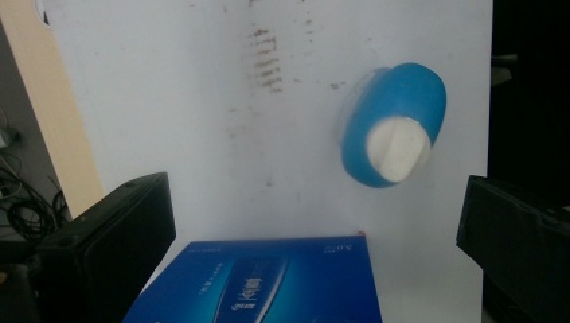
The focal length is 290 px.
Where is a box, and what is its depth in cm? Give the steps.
Position in the image: (285, 280)
Opposite edges: (156, 279), (373, 279)
Size in the image = 373 - 156 = 217 px
Physical size ≈ 24.2 cm
Distance = focal length × physical size / size in the image = 290 × 24.2 / 217 = 32.3 cm
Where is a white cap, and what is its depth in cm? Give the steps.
Position in the image: (398, 144)
Opposite edges: (373, 166), (421, 127)
Size in the image = √((421 - 373)² + (166 - 127)²) = 62 px
Physical size ≈ 3.2 cm
Distance = focal length × physical size / size in the image = 290 × 3.2 / 62 = 15.0 cm
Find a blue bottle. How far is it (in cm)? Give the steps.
Position in the image: (398, 112)
Opposite edges: (367, 185), (421, 65)
Size in the image = √((421 - 367)² + (185 - 65)²) = 132 px
Physical size ≈ 8.3 cm
Distance = focal length × physical size / size in the image = 290 × 8.3 / 132 = 18.2 cm
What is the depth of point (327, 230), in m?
0.382
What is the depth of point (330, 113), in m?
0.342
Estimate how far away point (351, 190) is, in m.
0.362
